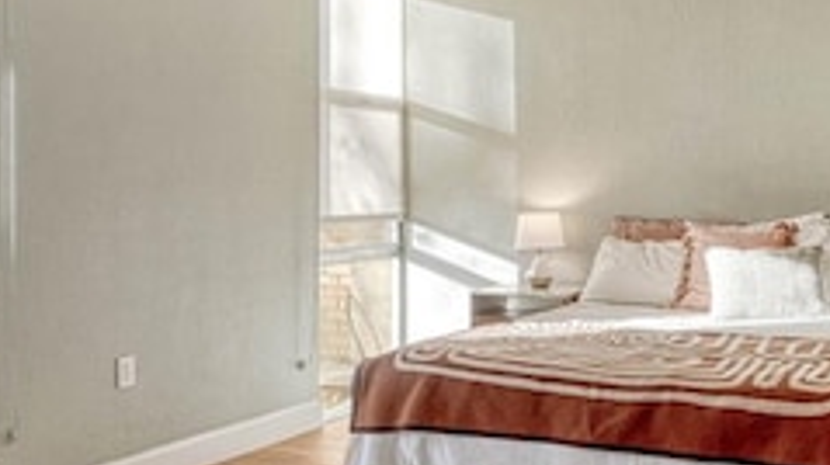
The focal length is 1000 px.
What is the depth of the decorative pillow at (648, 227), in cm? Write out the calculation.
Endpoints: (609, 227), (687, 231)
Real span ≈ 37.4 cm
Span in pixels = √((687 − 609)² + (231 − 227)²) = 78 px
Depth = focal length × real span ÷ span in pixels = 1000 × 37.4 ÷ 78 = 479.5 cm
